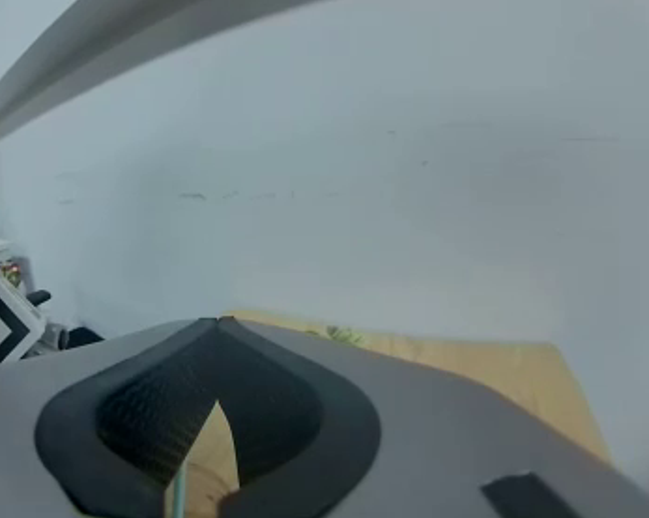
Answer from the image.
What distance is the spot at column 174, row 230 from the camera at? 58.4 cm
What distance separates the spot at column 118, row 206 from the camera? 61.3 cm
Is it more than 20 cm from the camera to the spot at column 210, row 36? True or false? true
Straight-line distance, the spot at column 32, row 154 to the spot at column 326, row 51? 119.1 cm
